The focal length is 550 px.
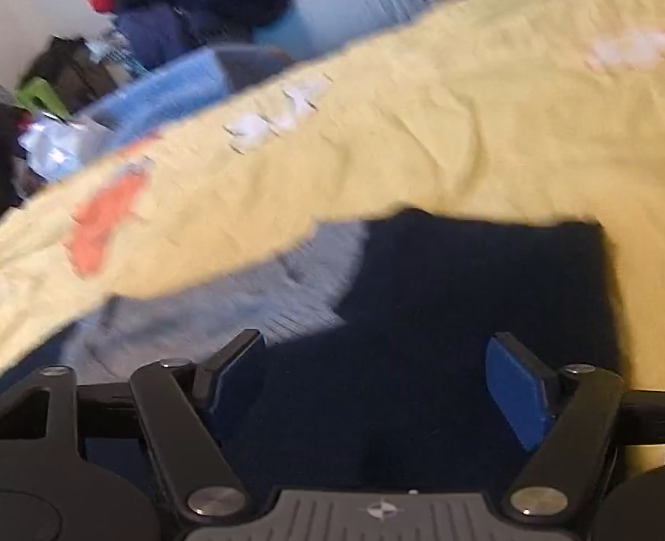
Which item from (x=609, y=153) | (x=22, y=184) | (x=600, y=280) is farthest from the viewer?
(x=22, y=184)

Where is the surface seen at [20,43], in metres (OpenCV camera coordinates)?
(-1.687, -1.135, 2.391)

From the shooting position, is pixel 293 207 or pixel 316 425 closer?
pixel 316 425

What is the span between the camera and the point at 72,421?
7.5 cm

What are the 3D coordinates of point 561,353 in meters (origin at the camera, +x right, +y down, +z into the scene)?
(0.076, 0.029, 0.171)

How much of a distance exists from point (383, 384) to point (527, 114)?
0.591 feet

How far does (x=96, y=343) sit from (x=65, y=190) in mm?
367

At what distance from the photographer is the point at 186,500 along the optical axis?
61mm

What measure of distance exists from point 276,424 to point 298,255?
0.345 feet

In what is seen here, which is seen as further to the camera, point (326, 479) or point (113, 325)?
point (113, 325)

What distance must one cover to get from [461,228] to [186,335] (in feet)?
0.507

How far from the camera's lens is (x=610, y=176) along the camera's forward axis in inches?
8.76

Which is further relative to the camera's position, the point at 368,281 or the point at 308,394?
the point at 368,281

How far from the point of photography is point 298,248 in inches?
11.75

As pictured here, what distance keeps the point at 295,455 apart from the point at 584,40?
31.1 cm

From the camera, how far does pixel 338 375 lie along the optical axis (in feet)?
0.714

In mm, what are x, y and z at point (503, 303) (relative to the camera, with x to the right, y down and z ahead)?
(65, 13, 202)

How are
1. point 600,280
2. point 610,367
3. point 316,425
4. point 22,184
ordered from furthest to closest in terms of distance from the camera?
point 22,184 > point 316,425 > point 600,280 > point 610,367

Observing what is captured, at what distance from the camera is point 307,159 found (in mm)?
360

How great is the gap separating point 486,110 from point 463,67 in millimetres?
72

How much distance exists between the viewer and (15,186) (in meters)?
0.800

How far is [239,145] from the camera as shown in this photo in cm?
45.1

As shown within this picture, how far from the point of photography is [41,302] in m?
0.416
